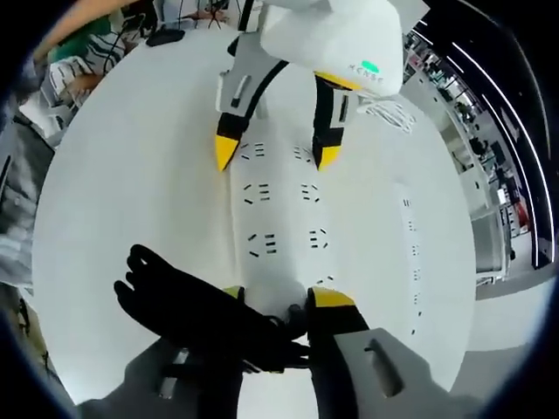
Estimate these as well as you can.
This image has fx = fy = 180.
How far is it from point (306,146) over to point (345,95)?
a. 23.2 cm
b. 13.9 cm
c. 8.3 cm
c
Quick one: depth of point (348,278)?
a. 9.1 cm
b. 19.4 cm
b
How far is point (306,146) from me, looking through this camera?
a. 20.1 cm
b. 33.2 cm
a
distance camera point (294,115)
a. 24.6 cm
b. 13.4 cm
a
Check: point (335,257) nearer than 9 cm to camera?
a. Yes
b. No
b
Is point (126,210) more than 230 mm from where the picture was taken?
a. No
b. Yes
a
